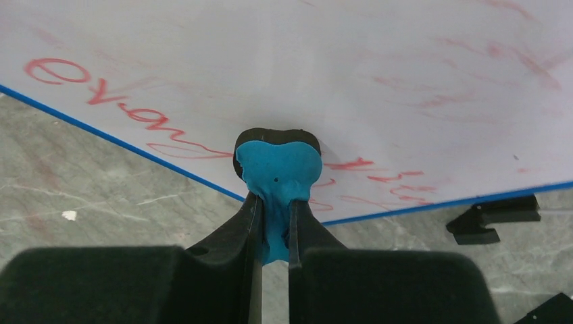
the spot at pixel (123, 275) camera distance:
33 millimetres
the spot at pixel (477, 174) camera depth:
145 millimetres
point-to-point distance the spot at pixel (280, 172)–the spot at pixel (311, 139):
19 millimetres
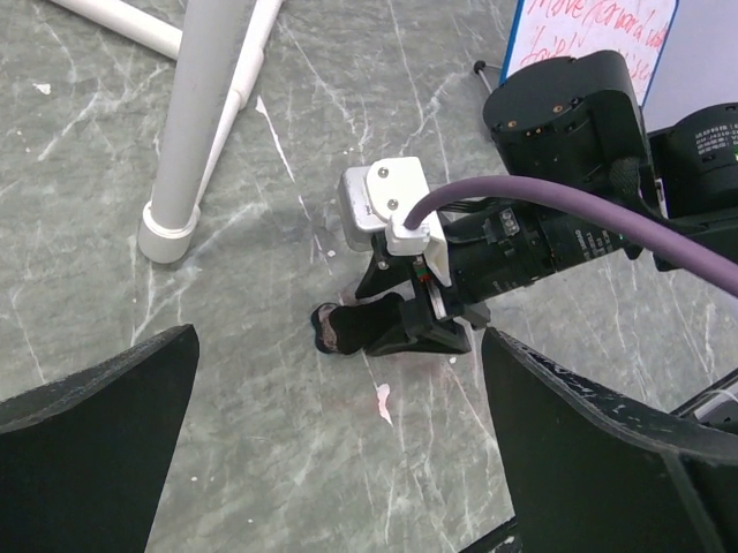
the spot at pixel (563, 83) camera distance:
239 millimetres
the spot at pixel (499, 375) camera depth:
130 millimetres
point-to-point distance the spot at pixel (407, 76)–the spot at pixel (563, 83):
401 millimetres
